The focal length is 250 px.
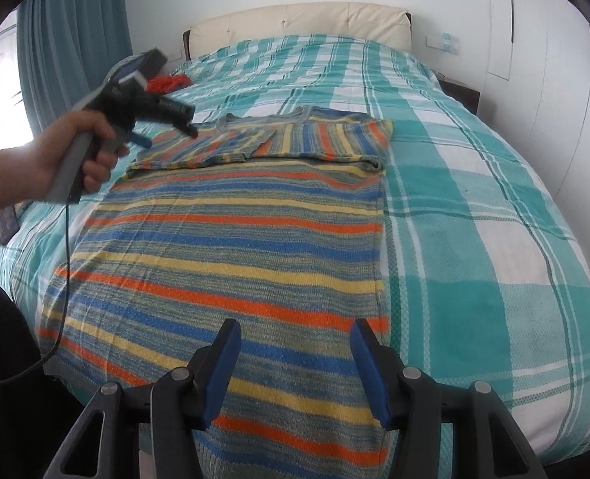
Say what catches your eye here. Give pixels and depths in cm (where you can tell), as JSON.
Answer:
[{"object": "cream headboard", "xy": [299, 24]}, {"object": "striped sweater", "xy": [225, 257], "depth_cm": 19.0}, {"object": "teal-and-white plaid cover", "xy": [475, 208], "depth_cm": 21.5}]

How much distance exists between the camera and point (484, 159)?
0.928 feet

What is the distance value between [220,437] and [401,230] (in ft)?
0.665

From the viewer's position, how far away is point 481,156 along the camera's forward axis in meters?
0.290

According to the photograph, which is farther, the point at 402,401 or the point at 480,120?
the point at 480,120

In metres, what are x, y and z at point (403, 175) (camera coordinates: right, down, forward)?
(0.125, -0.075, 0.265)

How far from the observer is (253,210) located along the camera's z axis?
0.747 ft

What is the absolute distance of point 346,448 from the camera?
0.103 m

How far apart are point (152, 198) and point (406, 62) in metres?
1.554

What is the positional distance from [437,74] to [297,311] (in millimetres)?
1928

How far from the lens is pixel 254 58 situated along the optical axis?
4.074 ft

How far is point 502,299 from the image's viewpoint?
143mm

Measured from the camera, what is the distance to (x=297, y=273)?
17.2 cm

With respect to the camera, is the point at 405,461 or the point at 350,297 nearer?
the point at 405,461

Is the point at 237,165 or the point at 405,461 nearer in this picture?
the point at 405,461

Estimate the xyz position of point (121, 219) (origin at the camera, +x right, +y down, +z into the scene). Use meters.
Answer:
(-0.204, -0.028, 0.246)

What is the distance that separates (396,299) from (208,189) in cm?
21.8

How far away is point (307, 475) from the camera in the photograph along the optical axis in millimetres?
95
